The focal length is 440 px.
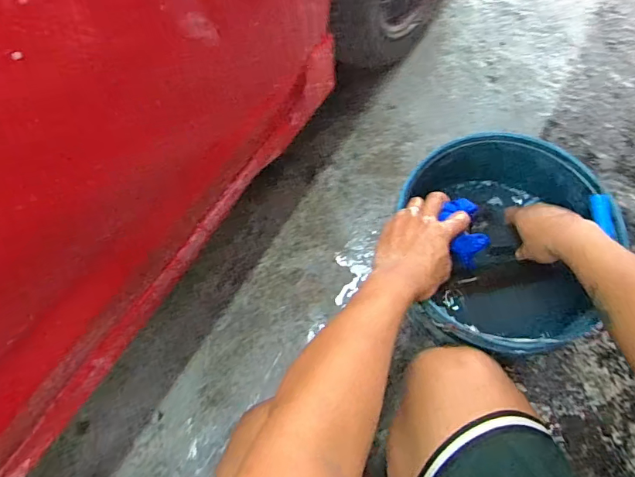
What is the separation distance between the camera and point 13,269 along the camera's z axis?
1.715 ft

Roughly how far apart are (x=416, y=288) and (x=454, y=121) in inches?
24.94

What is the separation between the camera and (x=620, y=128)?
955 millimetres

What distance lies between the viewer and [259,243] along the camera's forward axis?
96.5 centimetres

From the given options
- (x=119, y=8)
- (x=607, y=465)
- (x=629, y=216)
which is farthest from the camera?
(x=629, y=216)

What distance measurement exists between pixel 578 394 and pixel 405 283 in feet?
1.813

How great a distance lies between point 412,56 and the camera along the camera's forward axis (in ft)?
3.535

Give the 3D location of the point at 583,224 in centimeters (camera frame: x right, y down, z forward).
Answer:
(33.8, -1.8, 52.0)

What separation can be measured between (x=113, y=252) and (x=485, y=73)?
0.910 metres

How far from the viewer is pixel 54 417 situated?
66.7cm

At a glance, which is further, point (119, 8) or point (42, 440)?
point (42, 440)

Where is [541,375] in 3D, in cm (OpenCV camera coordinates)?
(43.0, 26.0, 81.3)

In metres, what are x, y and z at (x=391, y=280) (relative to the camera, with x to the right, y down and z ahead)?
(0.086, 0.047, 0.495)

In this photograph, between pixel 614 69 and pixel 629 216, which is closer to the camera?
pixel 629 216

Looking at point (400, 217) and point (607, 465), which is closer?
point (400, 217)

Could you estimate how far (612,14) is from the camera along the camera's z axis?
107.0 centimetres

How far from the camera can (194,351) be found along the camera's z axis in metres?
0.912

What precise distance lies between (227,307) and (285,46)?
0.526 m

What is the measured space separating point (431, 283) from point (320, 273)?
425 mm

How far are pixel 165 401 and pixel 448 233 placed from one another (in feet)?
2.104

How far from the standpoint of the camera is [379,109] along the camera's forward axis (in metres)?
1.029

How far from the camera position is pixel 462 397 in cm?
47.4

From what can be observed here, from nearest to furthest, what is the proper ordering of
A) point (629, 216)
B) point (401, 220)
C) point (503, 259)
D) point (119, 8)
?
point (119, 8) → point (401, 220) → point (503, 259) → point (629, 216)
